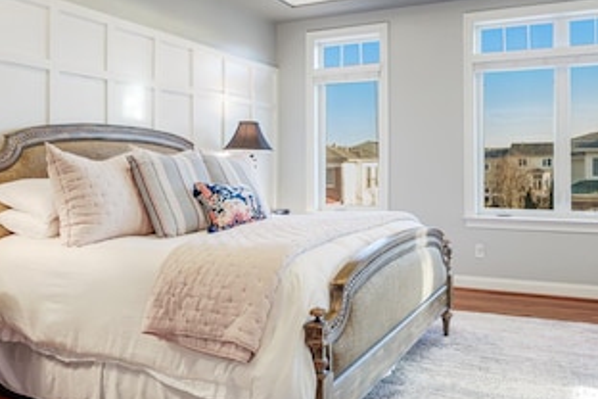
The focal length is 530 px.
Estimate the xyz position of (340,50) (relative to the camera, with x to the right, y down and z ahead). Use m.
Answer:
(0.47, -1.64, 5.71)

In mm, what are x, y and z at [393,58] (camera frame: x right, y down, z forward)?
(986, -1448, 5284)

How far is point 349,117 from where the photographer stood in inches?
224

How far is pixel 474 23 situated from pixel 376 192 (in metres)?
1.94

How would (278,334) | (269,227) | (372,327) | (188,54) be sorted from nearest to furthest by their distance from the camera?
(278,334)
(372,327)
(269,227)
(188,54)

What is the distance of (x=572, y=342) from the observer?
3.45 meters

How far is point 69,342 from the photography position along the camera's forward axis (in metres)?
2.53

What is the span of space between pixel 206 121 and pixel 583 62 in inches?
136

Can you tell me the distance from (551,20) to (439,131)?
4.70 ft

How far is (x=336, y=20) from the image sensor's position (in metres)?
5.55

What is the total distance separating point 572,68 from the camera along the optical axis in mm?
4615

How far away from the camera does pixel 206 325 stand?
6.83 feet

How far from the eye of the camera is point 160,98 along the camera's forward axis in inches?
170

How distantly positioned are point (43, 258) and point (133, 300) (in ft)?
2.16

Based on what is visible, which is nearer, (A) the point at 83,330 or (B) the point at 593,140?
(A) the point at 83,330

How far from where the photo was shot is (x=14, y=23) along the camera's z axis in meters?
3.26

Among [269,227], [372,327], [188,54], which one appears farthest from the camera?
[188,54]

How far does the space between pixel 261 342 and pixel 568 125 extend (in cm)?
393

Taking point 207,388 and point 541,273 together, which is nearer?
point 207,388

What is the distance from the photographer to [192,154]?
11.5ft

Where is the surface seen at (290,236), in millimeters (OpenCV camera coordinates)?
(-30, 169, 2484)

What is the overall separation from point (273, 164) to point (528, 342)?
333 centimetres

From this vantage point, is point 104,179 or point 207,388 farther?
point 104,179
